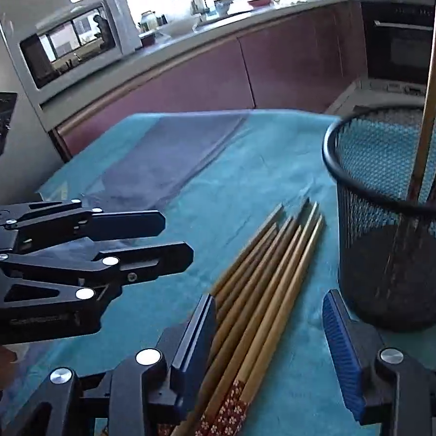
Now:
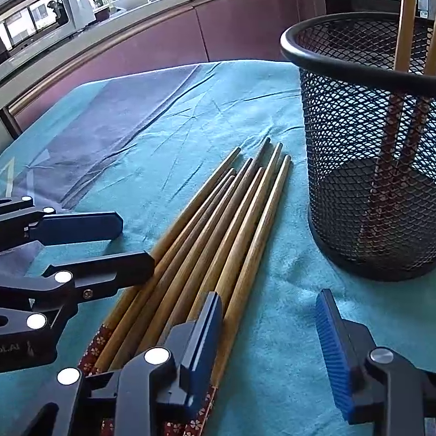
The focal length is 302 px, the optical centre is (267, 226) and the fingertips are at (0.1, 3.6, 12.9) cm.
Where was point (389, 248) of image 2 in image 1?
[401, 302]
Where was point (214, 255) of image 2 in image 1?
[258, 300]
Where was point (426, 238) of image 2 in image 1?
[433, 295]
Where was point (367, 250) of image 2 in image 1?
[383, 302]
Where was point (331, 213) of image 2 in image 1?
[356, 269]
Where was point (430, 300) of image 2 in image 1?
[430, 348]
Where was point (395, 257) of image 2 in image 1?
[405, 310]
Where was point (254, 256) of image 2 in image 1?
[288, 302]
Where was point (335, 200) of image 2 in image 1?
[360, 258]
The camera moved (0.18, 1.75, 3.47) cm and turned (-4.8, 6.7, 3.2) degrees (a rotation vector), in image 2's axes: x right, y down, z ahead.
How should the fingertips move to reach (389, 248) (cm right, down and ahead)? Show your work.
Same point in image 1: (401, 302)
Lens distortion: too large to triangulate
Estimated depth ≈ 11.6 cm
Right of the camera ≈ 5.0 cm
Down from the camera ≈ 0.9 cm
From the fingertips = (right, down, depth) - fingertips = (5.0, 0.9, 11.6) - (0.1, 3.6, 12.9) = (4.9, -2.7, -1.3) cm
Would the fingertips close on that exact spot? no
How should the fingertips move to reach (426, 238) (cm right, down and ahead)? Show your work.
Same point in image 1: (433, 295)
Lens distortion: too large to triangulate
Estimated depth ≈ 10.9 cm
Right of the camera ≈ 6.4 cm
Down from the camera ≈ 0.5 cm
From the fingertips = (right, down, depth) - fingertips = (6.4, 0.5, 10.9) - (0.1, 3.6, 12.9) = (6.3, -3.1, -2.0) cm
Would the fingertips close on that exact spot? no
